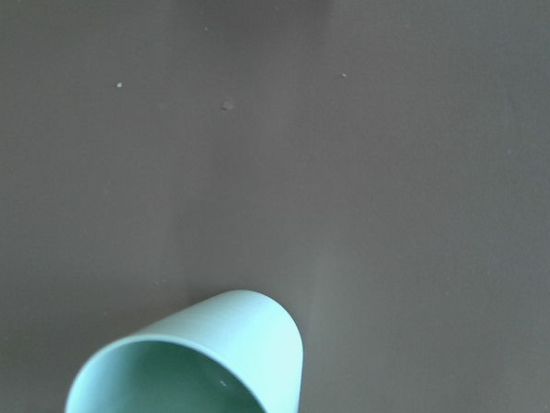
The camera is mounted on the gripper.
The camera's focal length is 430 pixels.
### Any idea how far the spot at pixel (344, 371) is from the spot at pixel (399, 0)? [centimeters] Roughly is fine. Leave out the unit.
17

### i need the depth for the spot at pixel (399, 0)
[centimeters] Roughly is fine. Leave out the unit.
18

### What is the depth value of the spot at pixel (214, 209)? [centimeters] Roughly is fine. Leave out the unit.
21

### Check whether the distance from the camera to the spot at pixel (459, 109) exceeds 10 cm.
Yes.

